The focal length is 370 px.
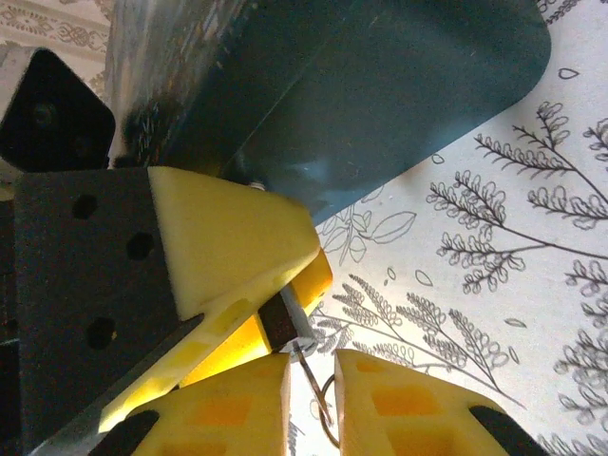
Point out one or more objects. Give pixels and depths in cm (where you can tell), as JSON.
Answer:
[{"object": "key", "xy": [313, 379]}, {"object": "blue painted tin", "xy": [380, 85], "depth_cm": 7.8}, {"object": "padlock", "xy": [277, 324], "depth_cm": 9.2}]

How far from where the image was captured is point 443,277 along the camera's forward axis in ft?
0.36

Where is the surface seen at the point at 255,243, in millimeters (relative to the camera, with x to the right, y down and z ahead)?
(-12, 4, 83)

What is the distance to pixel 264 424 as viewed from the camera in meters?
0.06

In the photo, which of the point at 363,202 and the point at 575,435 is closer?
the point at 575,435

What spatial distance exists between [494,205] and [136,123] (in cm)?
10.5

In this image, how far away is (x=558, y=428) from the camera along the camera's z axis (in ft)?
0.28

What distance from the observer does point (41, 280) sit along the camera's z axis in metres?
0.07

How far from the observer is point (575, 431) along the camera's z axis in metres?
0.08

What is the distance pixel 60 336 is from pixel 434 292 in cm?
9.6

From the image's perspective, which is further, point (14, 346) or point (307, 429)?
point (307, 429)

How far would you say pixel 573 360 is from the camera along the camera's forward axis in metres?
0.08

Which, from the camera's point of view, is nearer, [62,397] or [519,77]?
[62,397]

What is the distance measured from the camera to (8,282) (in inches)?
3.29

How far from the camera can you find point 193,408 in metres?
0.07

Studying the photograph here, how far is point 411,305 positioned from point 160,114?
0.302 feet

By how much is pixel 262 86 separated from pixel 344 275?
92 millimetres

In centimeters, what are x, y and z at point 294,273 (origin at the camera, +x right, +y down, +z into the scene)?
(-0.3, 1.1, 9.1)
